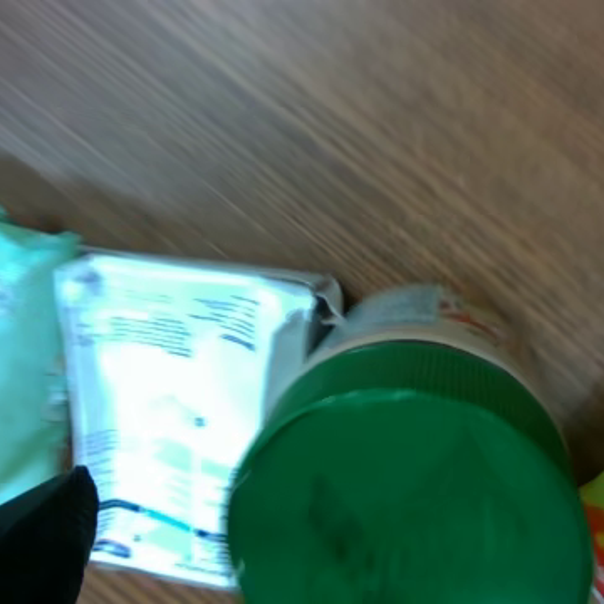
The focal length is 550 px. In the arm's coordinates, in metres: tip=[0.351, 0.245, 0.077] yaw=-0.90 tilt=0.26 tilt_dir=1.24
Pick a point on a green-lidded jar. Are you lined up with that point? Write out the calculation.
Green-lidded jar: pixel (405, 504)
Spot straight below the gripper: (356, 500)
Offset right in the image ≈ 0.008 m
Offset up in the image ≈ 0.001 m
Image right, in the arm's axes = (cos(yaw), sin(yaw)) = (cos(-0.90), sin(-0.90)) = (0.622, -0.783)
Image up, in the arm's axes = (-sin(yaw), cos(yaw)) = (0.783, 0.622)
Move = offset right · image right + offset up · image up = 0.008 · (0.622, -0.783) + 0.001 · (0.783, 0.622) = (0.006, -0.006) m
Target = tip + move = (0.351, 0.245) + (0.006, -0.006) = (0.357, 0.239) m
Length of the move = √(0.006² + (-0.006)²) = 0.008 m
Lined up (within 0.02 m)? 0.008 < 0.02, so yes
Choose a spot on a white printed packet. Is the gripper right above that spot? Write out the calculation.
White printed packet: pixel (192, 334)
Spot straight below the gripper: (356, 500)
Offset right in the image ≈ -0.057 m
Offset up in the image ≈ 0.012 m
Image right, in the arm's axes = (cos(yaw), sin(yaw)) = (cos(-0.90), sin(-0.90)) = (0.622, -0.783)
Image up, in the arm's axes = (-sin(yaw), cos(yaw)) = (0.783, 0.622)
Move = offset right · image right + offset up · image up = -0.057 · (0.622, -0.783) + 0.012 · (0.783, 0.622) = (-0.026, 0.052) m
Target = tip + move = (0.351, 0.245) + (-0.026, 0.052) = (0.325, 0.297) m
Length of the move = √((-0.026)² + 0.052²) = 0.058 m
Lined up (within 0.02 m)? 0.058 ≥ 0.02, so no
